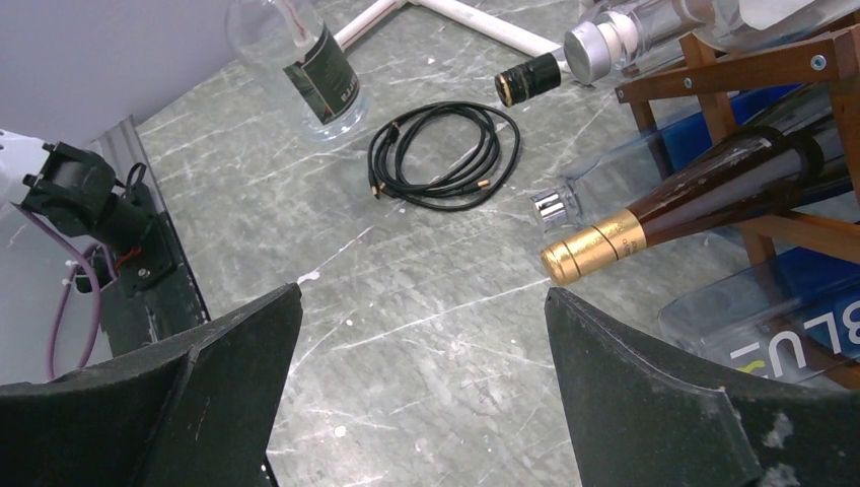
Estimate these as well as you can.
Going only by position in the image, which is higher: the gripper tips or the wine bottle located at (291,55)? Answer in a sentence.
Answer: In the image, the wine bottle located at (291,55) appears higher than the gripper tips.
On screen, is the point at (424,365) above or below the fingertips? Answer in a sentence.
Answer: The point at (424,365) appears below the fingertips in the picture.
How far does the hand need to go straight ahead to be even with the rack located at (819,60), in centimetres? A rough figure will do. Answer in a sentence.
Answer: The rack located at (819,60) lies ahead of the gripper tips, along the gripper axis, by 12 centimetres.
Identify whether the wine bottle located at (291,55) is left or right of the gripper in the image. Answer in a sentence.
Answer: To center on the wine bottle located at (291,55), the arm must translate left.
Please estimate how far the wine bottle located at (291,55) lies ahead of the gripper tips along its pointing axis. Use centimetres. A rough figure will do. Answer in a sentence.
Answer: Measured along the approach axis, the fingertips are short of the wine bottle located at (291,55) by 32 centimetres.
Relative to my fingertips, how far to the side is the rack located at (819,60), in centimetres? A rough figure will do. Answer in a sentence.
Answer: Seen from the wrist camera, the rack located at (819,60) is offset from the fingertips by 19 centimetres right.
